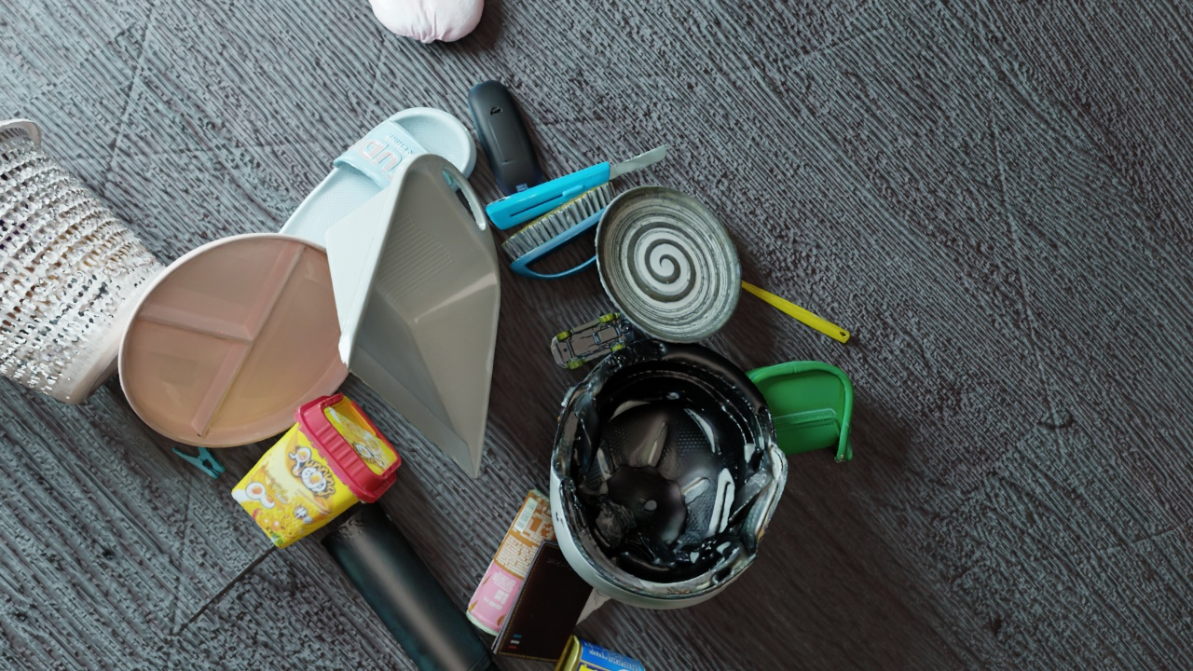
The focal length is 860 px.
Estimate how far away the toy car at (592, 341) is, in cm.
92.4
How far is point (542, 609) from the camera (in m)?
0.87
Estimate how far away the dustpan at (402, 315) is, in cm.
80.8
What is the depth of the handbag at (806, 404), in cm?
93.4
